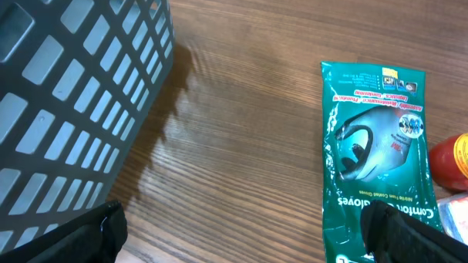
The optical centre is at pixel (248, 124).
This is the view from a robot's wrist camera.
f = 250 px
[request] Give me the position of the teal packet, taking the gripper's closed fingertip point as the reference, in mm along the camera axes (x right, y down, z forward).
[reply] (154, 1, 202)
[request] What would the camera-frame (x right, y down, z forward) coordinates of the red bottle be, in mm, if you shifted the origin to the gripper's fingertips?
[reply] (227, -1, 166)
